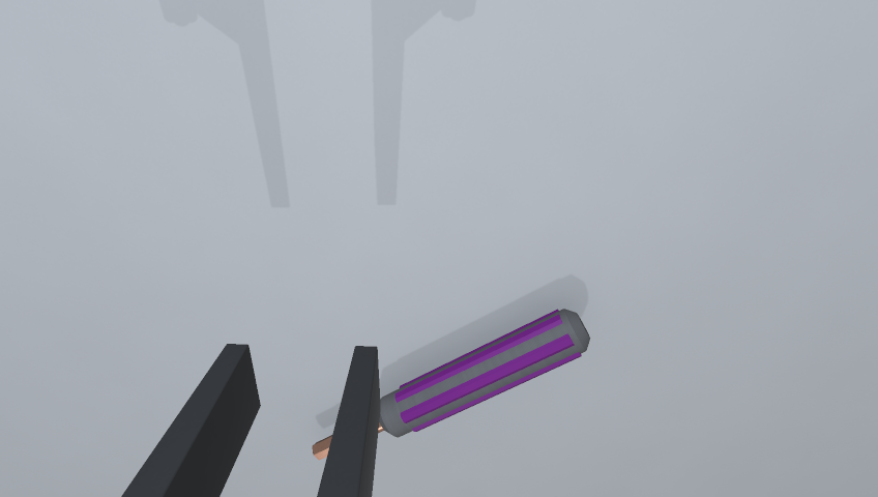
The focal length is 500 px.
Does the screwdriver at (480,375) appear on the right-hand side relative to the gripper? Answer yes or no. Answer: Yes.
Before grasping point (392,466), what lateral and vertical alignment move is needed? Reply in plain English. Answer: 1.4 cm right and 8.7 cm down to line up with point (392,466).
left/right + up/down from the gripper's centerline to point (323,78)
Tell me briefly. Answer: Move 0.2 cm right and 6.5 cm up.
How far is point (753,13) from the end of the gripper fingers? Tell me briefly. Answer: Distance is 14.6 cm.
In the approach direction, what's the distance between the fingertips and the screwdriver at (480,375)? Tell me briefly. Answer: About 3.1 cm.
how far till the fingertips are even with point (392,466)
Tell me briefly. Answer: 4.5 cm forward.
